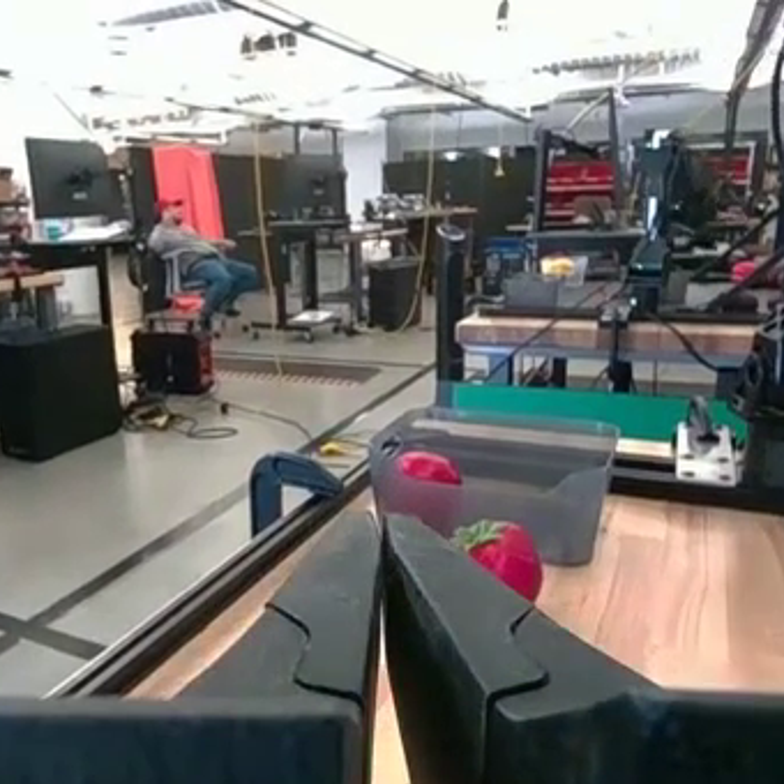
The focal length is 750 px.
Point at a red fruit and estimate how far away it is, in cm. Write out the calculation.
Position in the image: (499, 543)
Opposite edges: (477, 523), (540, 580)
Apparent span = √((540 - 477)² + (580 - 523)²) = 85 px
Physical span ≈ 5.5 cm
Distance from the camera = focal length × physical span / apparent span = 750 × 5.5 / 85 = 48.5 cm
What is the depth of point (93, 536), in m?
2.840
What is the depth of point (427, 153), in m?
5.606
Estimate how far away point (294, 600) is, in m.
0.075
